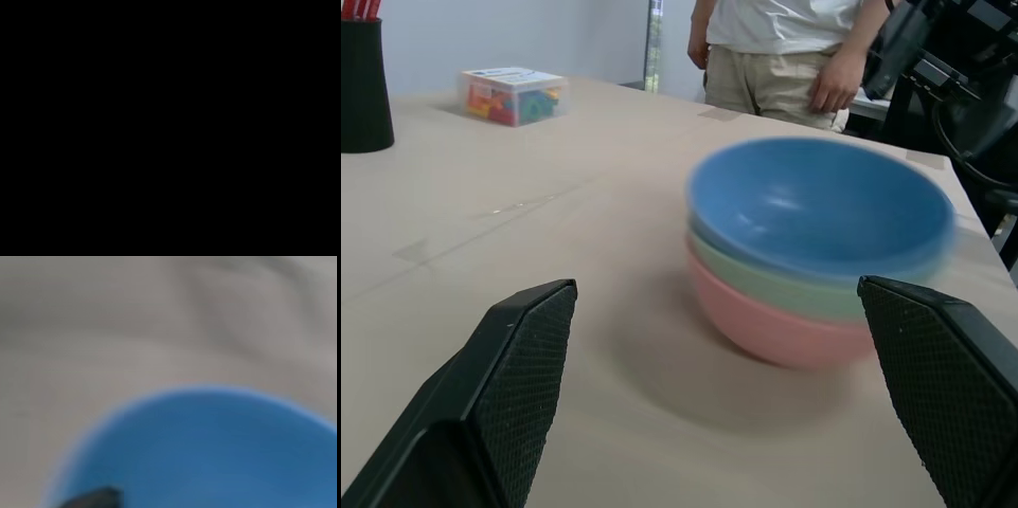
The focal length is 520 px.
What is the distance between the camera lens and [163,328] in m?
0.30

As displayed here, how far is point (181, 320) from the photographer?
11.97 inches

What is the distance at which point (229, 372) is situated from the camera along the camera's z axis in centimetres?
29.1

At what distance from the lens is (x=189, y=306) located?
314 mm

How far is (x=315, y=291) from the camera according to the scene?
0.36m

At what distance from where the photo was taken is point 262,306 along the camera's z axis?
13.20 inches

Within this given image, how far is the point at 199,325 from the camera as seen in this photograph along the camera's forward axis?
1.006ft
